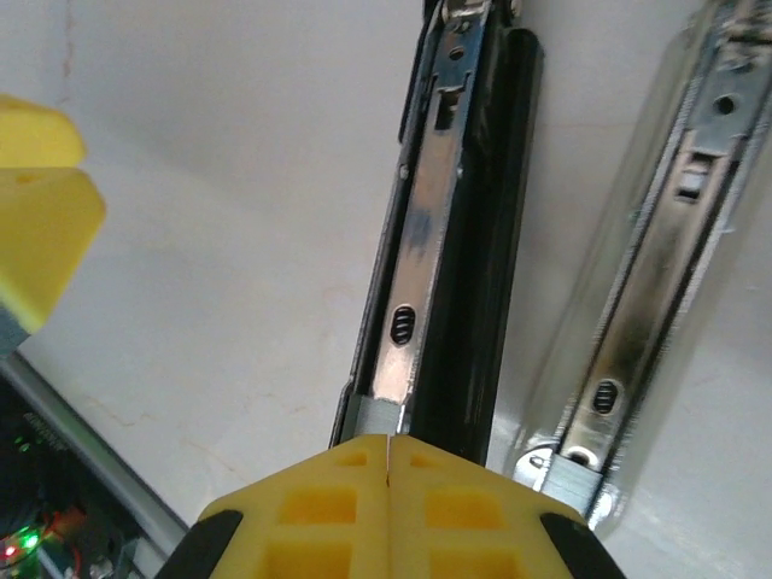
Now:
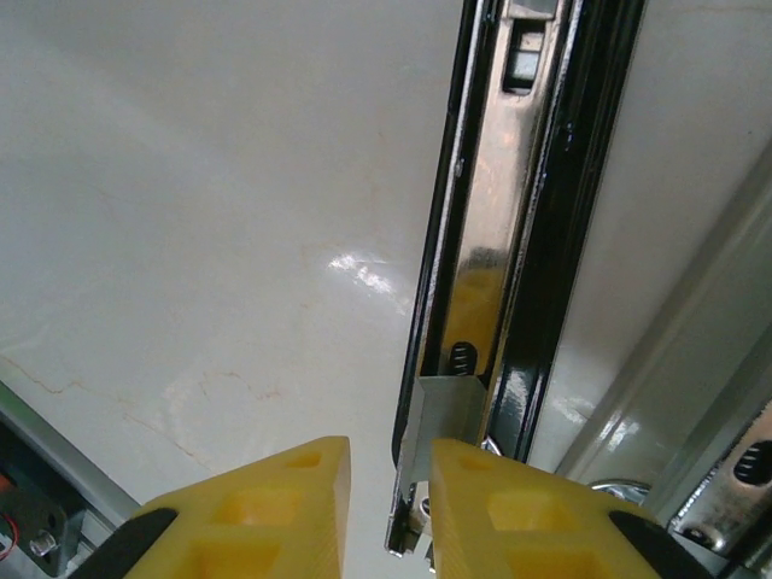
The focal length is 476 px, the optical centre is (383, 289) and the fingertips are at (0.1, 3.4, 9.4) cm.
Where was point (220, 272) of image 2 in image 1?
[263, 309]
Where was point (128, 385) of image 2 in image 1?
[187, 413]
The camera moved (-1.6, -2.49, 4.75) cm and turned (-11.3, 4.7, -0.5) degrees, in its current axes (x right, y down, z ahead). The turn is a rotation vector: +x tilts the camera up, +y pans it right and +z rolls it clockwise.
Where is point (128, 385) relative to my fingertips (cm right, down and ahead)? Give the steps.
Same point in image 1: (187, 413)
Lens distortion: small
Corrected for the turn = (187, 413) rotated by (11.3, -4.7, 0.5) degrees = (146, 317)
Disparity in y = 317 - 385 = -68 px
Pixels from centre = 317 - 289 = 28 px
Depth = (focal length * move down - pixels from centre * move ahead) / disparity = (476 * (-2.49) - 28 * 4.75) / (-68) = (-1185.24 - 133) / (-68) = -1318.24 / (-68) = 19.4 cm
Right of the camera = (x - centre x) * depth / focal length = (128 - 383) * 19.4 / 476 = -10.4 cm
Down from the camera = (y - centre y) * depth / focal length = (385 - 289) * 19.4 / 476 = 3.9 cm
Offset = (right, down, depth) - fingertips = (-10.4, 3.9, 19.4) - (0.1, 3.4, 9.4) = (-10.5, 0.5, 10.0) cm
Between the fingers? no
